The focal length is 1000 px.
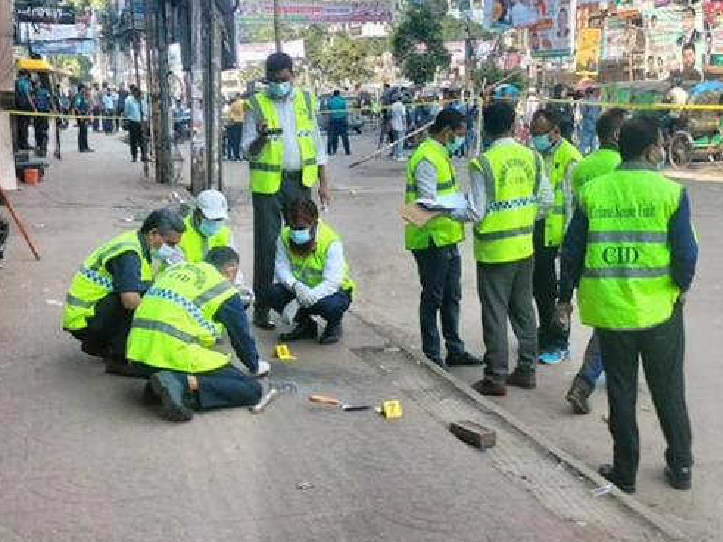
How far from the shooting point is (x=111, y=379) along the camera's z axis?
236 inches

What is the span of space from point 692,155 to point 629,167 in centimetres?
1757

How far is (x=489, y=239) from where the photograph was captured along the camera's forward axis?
5952 mm

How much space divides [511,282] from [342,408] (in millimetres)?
1355

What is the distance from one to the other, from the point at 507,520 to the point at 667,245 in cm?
146

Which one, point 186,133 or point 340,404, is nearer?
point 340,404

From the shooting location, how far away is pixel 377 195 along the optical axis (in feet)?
55.9

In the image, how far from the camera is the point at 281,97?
7221 millimetres

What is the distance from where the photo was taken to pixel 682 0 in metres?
38.8

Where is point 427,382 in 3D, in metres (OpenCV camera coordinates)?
(0.41, 0.68, 6.13)

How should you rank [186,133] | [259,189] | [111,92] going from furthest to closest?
[111,92], [186,133], [259,189]

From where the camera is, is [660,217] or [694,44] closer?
[660,217]

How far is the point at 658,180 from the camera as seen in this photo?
4530 mm

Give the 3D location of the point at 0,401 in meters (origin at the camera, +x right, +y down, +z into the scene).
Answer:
(-1.98, 0.71, 5.49)

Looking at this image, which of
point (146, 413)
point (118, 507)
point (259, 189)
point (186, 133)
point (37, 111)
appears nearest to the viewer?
point (118, 507)

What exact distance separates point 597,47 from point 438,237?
125 feet

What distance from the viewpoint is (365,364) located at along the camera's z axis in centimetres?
652

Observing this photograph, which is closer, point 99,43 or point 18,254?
point 18,254

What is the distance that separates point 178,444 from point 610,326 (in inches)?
84.5

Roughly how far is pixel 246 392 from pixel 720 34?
30216 millimetres

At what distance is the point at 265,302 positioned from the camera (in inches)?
283

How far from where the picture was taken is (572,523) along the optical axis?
4086 mm

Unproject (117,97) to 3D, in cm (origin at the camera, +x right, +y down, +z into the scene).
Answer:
(-974, -690, 3987)
